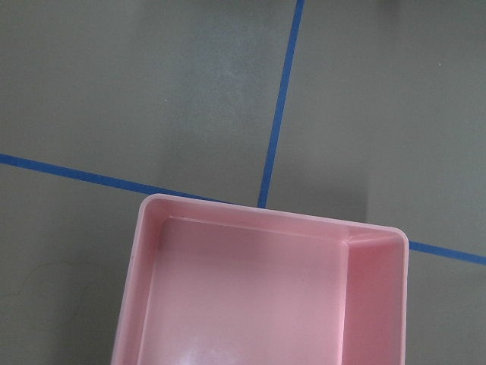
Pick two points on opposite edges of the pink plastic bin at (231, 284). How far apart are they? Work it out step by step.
True size ≈ 24.6 cm
Edge pixels: (127, 279), (406, 288)
Size in the image = √((406 - 127)² + (288 - 279)²) = 279 px
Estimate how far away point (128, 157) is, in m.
0.402
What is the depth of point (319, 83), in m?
0.456
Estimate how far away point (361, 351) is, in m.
0.364
